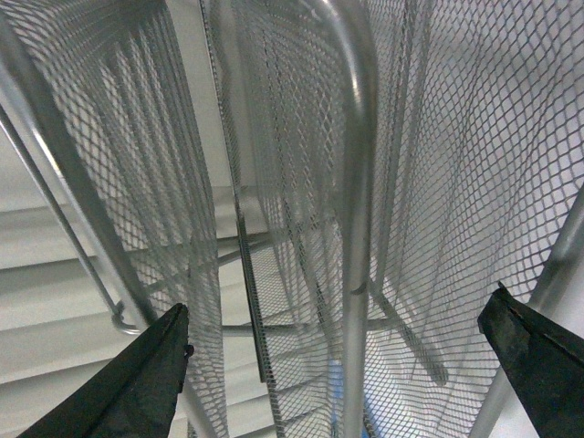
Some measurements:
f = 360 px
Let me check the distance from point (562, 262) to point (197, 37). Measure in millimetres.
approx 337 mm
Let me check the distance from point (401, 32) to point (553, 325). Measure in millimetres.
approx 150 mm
Let me check the distance from point (33, 326) to point (54, 66). Measure in millimetres.
approx 471 mm
distance from camera to point (54, 66)? Measure in millimetres.
Around 76 mm.
Please tell me the depth of point (11, 318) as seen from the camera. Measure in millimetres.
Around 422 mm.
Which one is deeper in the image, point (562, 262) or point (401, 32)?
Point (401, 32) lies farther out.
From the camera, how far is point (197, 37)? Measure in millimetres.
I'd say 332 mm.
